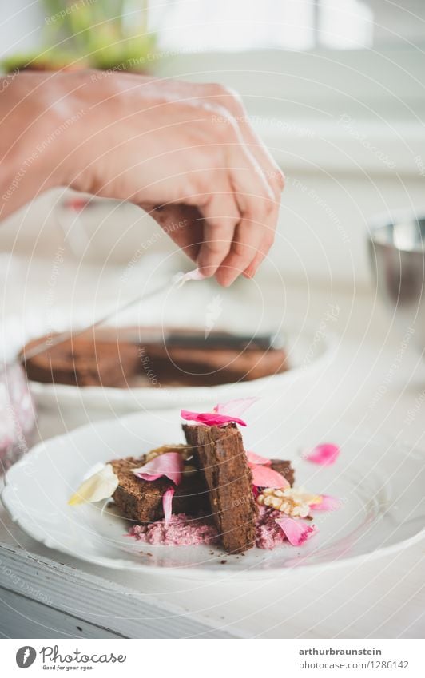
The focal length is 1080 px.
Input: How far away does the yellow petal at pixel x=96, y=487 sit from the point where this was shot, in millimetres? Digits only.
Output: 712
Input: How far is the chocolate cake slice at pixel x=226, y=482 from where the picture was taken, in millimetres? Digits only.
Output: 656
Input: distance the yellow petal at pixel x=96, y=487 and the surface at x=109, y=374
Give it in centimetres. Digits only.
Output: 25.7
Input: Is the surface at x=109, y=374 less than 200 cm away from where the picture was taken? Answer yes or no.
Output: yes
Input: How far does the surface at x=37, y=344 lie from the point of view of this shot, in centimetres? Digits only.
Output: 96.6
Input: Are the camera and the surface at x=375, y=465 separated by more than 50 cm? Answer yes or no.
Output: yes
